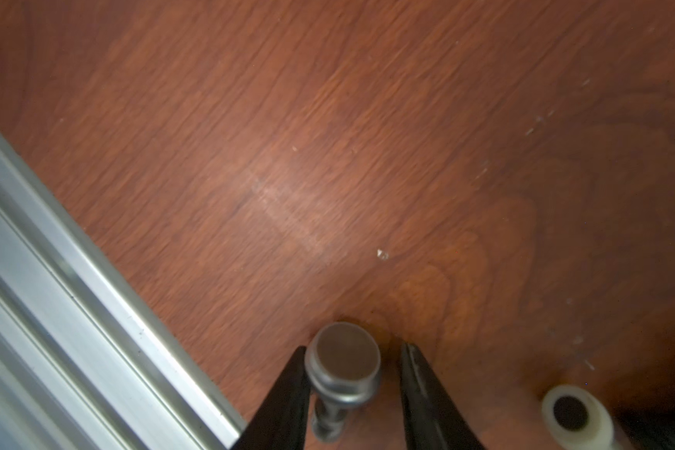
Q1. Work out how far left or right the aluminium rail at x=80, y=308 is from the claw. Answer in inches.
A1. left by 4.7 inches

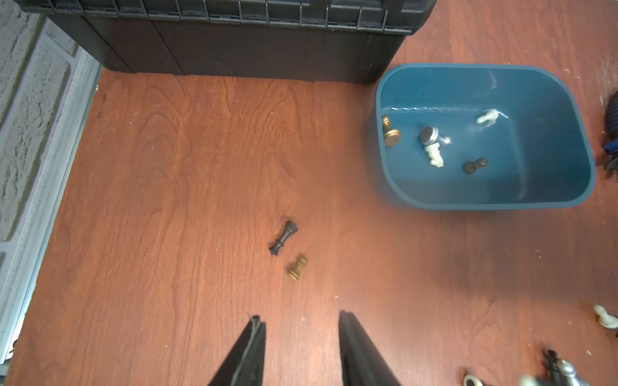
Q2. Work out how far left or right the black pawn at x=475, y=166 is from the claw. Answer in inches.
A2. right by 9.0 inches

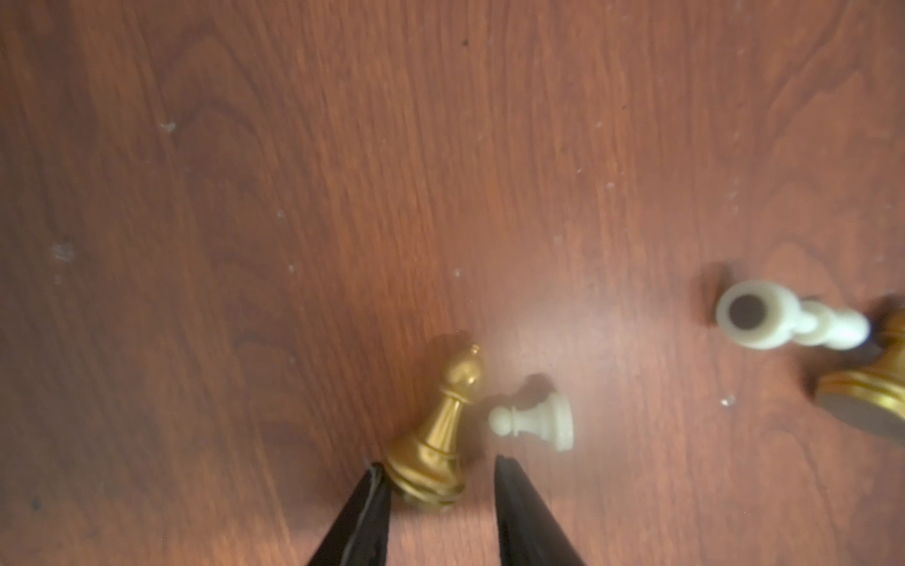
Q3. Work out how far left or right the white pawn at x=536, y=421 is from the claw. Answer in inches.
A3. right by 1.1 inches

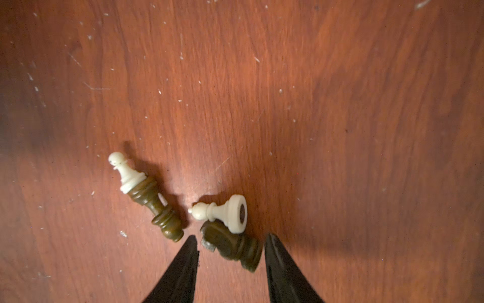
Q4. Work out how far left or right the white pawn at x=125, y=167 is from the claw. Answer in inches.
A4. left by 2.7 inches

